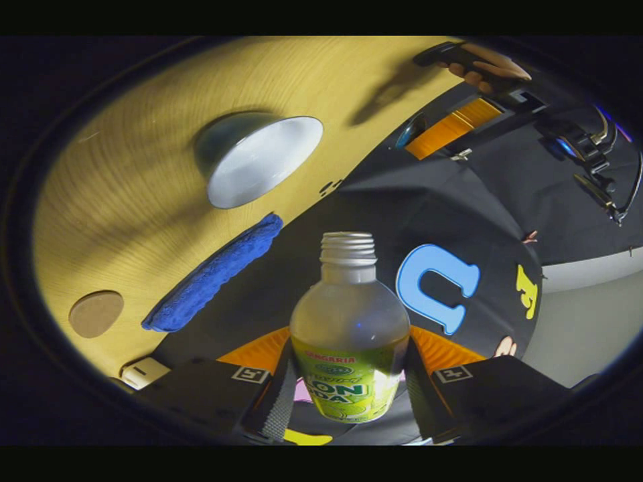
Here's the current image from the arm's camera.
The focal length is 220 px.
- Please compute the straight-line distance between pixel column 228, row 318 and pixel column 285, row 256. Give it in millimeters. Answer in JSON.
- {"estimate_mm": 235}
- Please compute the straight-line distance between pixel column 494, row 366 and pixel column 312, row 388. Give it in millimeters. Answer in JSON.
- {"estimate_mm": 103}
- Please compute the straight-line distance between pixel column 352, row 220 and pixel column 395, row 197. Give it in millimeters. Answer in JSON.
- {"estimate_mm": 154}
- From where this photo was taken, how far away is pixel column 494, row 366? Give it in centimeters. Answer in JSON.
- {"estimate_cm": 5.5}
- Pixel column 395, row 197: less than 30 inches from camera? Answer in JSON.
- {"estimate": true}
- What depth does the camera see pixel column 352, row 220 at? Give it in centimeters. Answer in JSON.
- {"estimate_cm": 63.2}
